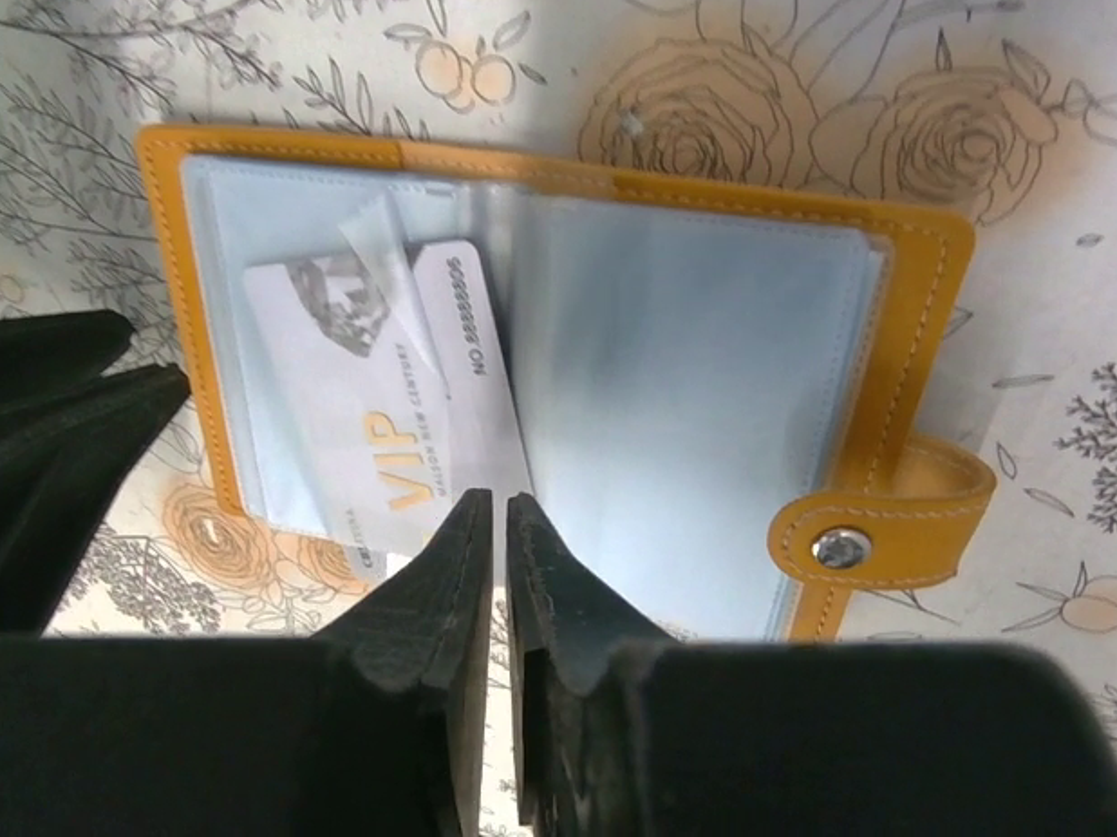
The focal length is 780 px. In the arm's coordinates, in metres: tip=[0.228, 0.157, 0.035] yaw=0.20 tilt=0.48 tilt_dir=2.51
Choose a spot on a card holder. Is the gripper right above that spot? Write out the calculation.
Card holder: pixel (722, 311)
Spot straight below the gripper: (526, 460)
Gap right in the image ≈ 0.035 m
Gap up in the image ≈ 0.038 m
Image right, in the arm's axes = (cos(yaw), sin(yaw)) = (cos(0.20), sin(0.20)) = (0.980, 0.199)
Image up, in the arm's axes = (-sin(yaw), cos(yaw)) = (-0.199, 0.980)
Move = gap right × image right + gap up × image up = 0.035 × (0.980, 0.199) + 0.038 × (-0.199, 0.980) = (0.027, 0.044) m
Target = tip + move = (0.228, 0.157) + (0.027, 0.044) = (0.255, 0.201) m
Length of the move = √(0.027² + 0.044²) = 0.052 m
Lined up (within 0.02 m)? 0.052 ≥ 0.02, so no
